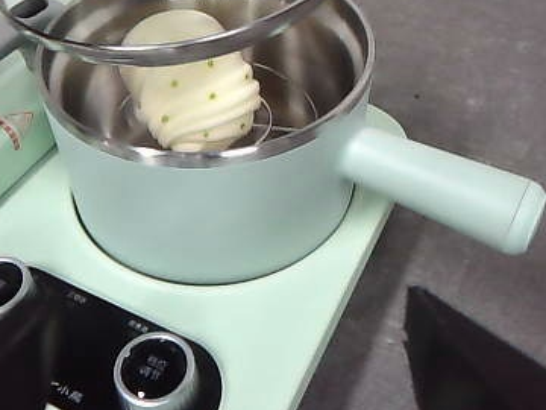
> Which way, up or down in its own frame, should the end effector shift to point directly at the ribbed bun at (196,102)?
down
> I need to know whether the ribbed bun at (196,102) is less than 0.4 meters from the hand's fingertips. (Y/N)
Y
